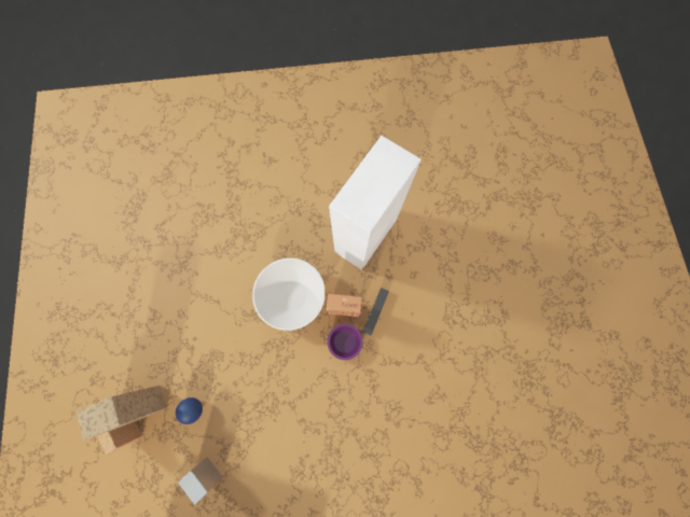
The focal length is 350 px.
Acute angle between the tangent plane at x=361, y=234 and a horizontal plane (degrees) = 90
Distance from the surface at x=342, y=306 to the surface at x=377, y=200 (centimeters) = 17
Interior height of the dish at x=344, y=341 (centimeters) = 2
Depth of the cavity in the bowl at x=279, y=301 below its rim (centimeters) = 4
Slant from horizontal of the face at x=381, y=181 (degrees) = 0
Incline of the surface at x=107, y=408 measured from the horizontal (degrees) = 0
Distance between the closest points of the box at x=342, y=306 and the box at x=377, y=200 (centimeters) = 6
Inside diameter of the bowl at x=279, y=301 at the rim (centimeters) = 11
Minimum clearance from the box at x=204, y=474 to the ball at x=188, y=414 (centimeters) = 6
